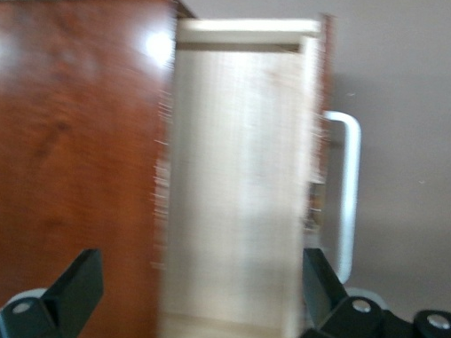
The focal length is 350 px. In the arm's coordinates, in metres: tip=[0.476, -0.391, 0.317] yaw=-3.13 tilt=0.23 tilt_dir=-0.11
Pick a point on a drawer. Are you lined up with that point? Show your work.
Drawer: pixel (237, 184)
Where the gripper would land: (244, 186)
Gap right in the image ≈ -0.007 m
Gap up in the image ≈ 0.002 m
Image right, in the arm's axes = (cos(yaw), sin(yaw)) = (cos(-3.13), sin(-3.13)) = (-1.000, -0.012)
Image up, in the arm's axes = (-sin(yaw), cos(yaw)) = (0.012, -1.000)
Move = gap right × image right + gap up × image up = -0.007 × (-1.000, -0.012) + 0.002 × (0.012, -1.000) = (0.007, -0.002) m
Target = tip + move = (0.476, -0.391) + (0.007, -0.002) = (0.483, -0.393) m
Length of the move = √(0.007² + (-0.002)²) = 0.007 m
Lined up (within 0.02 m)? 0.007 < 0.02, so yes
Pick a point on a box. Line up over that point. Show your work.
Box: pixel (51, 158)
Where the gripper would land: (244, 186)
Gap right in the image ≈ -0.168 m
Gap up in the image ≈ 0.035 m
Image right, in the arm's axes = (cos(yaw), sin(yaw)) = (cos(-3.13), sin(-3.13)) = (-1.000, -0.012)
Image up, in the arm's axes = (-sin(yaw), cos(yaw)) = (0.012, -1.000)
Move = gap right × image right + gap up × image up = -0.168 × (-1.000, -0.012) + 0.035 × (0.012, -1.000) = (0.168, -0.033) m
Target = tip + move = (0.476, -0.391) + (0.168, -0.033) = (0.644, -0.424) m
Length of the move = √(0.168² + (-0.033)²) = 0.171 m
Lined up to begin with (within 0.02 m)? 0.171 ≥ 0.02, so no
